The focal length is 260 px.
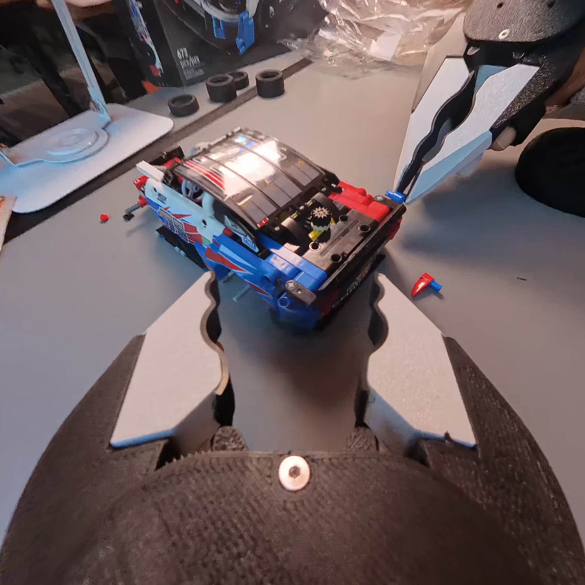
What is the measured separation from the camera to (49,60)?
1281mm

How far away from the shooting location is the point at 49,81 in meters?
1.343

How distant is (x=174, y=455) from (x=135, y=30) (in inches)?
23.43

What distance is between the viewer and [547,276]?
7.64 inches

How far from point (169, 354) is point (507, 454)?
91 millimetres

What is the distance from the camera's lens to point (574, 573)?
1.60 inches

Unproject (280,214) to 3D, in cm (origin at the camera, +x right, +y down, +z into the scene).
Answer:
(-0.8, -5.1, 17.0)

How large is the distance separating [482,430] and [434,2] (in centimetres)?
66.9

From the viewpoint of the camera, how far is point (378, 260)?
0.213 meters

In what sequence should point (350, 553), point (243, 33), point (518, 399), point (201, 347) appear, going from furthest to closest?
1. point (243, 33)
2. point (518, 399)
3. point (201, 347)
4. point (350, 553)

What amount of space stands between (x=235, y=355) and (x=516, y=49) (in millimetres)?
276

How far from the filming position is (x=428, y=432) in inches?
2.36

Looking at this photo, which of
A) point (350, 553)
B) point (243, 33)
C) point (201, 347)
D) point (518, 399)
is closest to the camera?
point (350, 553)

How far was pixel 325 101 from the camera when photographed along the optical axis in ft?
1.262

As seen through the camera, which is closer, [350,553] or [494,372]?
[350,553]

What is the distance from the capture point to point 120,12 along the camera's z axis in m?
0.392

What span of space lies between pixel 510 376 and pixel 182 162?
10.02 inches

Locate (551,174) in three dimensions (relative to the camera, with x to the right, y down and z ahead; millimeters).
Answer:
(233, -105, 231)

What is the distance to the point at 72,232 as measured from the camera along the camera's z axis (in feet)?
0.854

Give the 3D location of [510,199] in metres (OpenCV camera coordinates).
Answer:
(0.206, -0.088, 0.244)

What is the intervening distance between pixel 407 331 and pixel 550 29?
0.218m

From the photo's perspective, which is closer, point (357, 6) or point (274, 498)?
point (274, 498)
